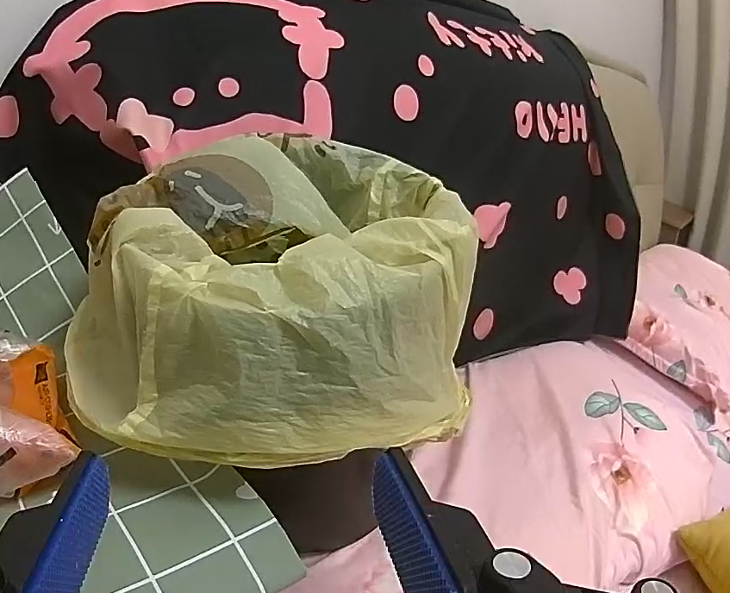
how far between pixel (591, 252) and the yellow bag at pixel (283, 335)
A) 340.7 cm
B) 43.8 cm
C) 172.0 cm
D) 86.8 cm
=> D
Which is closer to where the photo was taken from, pixel (681, 320) or pixel (166, 522)?
A) pixel (166, 522)
B) pixel (681, 320)
=> A
Guess how far pixel (591, 252) is from the lens.
A) 95.5 cm
B) 62.5 cm
=> A
Kindly provide the distance between pixel (166, 522) and pixel (477, 513).
A) 14.8 cm
B) 3.7 cm
C) 29.8 cm
D) 7.4 cm
=> C
Would you say pixel (398, 364) is behind pixel (599, 488), depth-wise, from the camera's view?
A) No
B) Yes
=> A
how far away is the yellow bag at pixel (283, 335) from the camera in this shot
A) 8.4 cm
B) 14.0 cm
C) 39.3 cm
D) 23.5 cm
=> D
Let me know the depth of pixel (414, 539).
A) 2.6 cm
B) 4.9 cm
C) 1.4 cm
D) 9.2 cm
=> D
